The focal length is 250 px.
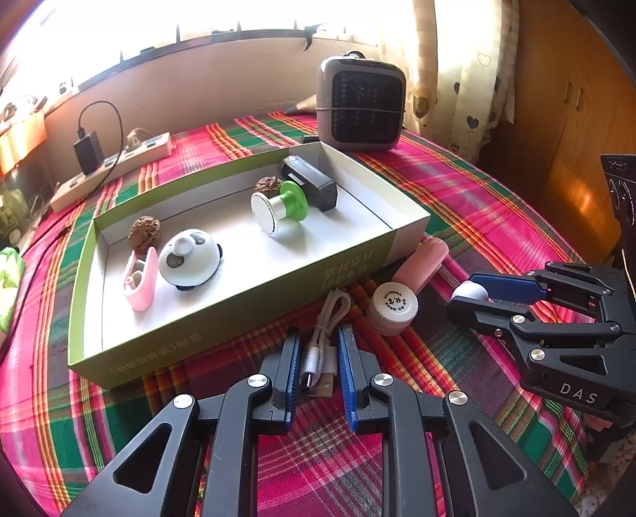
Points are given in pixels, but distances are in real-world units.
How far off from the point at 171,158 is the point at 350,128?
0.265 m

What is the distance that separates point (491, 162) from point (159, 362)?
113.1 cm

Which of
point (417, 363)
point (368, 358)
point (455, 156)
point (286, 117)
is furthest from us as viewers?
point (286, 117)

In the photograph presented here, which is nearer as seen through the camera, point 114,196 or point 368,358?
point 368,358

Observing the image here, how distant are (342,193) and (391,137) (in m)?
0.144

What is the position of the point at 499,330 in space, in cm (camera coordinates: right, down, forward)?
(9.4, 3.1, 9.8)

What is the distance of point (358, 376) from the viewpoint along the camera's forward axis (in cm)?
8.1

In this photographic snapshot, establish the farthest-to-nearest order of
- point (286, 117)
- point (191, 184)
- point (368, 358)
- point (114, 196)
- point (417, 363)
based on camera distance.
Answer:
point (286, 117) > point (114, 196) > point (191, 184) > point (417, 363) > point (368, 358)

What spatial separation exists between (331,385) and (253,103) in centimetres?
60.6

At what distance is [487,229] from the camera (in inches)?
8.31

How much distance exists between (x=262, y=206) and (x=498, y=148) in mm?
1024

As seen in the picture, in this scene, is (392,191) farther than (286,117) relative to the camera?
No

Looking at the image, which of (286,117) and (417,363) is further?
(286,117)

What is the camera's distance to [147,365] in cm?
9.9

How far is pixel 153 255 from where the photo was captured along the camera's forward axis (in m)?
0.147

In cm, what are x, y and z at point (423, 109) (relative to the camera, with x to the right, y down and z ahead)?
(22.5, -34.1, 40.3)

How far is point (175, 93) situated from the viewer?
36.6 cm

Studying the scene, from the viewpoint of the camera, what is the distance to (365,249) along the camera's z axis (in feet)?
0.443

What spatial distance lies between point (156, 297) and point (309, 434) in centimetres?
12.9

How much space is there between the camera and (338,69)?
214mm

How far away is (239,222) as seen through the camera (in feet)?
0.629

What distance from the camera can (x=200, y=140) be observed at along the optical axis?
34.7cm

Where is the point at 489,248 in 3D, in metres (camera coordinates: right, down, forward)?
(0.163, -0.021, 0.192)
